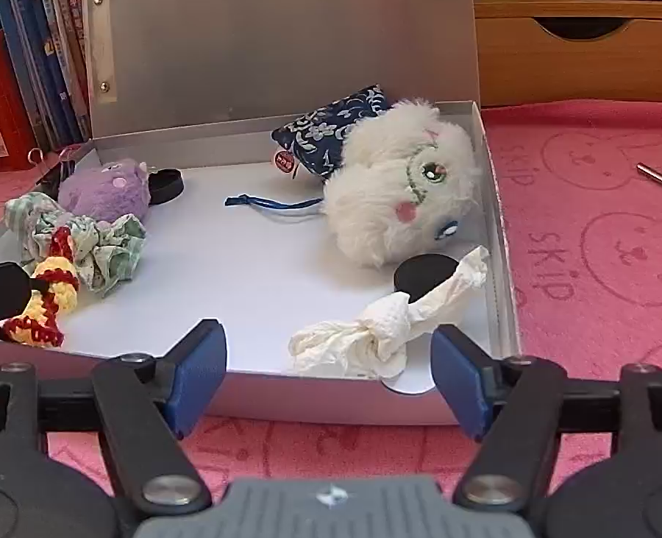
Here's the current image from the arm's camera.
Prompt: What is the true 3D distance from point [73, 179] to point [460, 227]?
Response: 9.9in.

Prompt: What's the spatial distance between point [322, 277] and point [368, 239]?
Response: 1.3in.

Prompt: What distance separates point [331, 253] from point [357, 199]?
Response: 1.6in.

